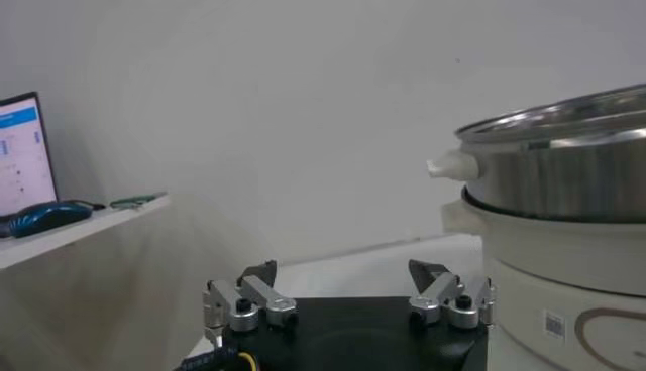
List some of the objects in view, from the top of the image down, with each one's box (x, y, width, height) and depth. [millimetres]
- stainless steel steamer pot: [428, 85, 218, 138], 228 mm
- white electric cooker: [429, 86, 217, 285], 249 mm
- small green object: [110, 192, 57, 17], 547 mm
- blue computer mouse: [8, 202, 85, 36], 466 mm

